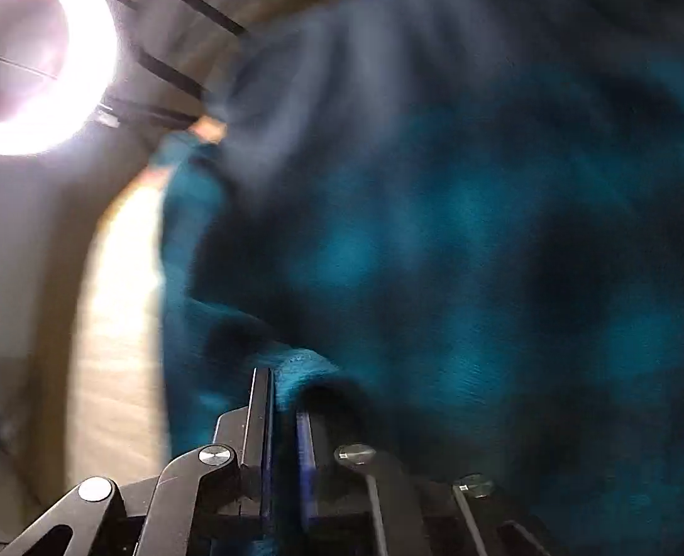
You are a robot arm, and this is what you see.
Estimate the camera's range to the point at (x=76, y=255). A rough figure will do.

about 146 centimeters

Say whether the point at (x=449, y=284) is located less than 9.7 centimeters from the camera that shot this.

no

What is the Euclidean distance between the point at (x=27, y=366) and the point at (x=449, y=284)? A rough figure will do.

about 250 centimeters

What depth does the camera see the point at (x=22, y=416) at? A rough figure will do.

about 159 centimeters

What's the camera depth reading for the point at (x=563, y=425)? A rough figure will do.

about 10 centimeters

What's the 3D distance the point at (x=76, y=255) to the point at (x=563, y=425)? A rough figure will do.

about 188 centimeters

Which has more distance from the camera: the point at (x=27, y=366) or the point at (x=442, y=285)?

the point at (x=27, y=366)

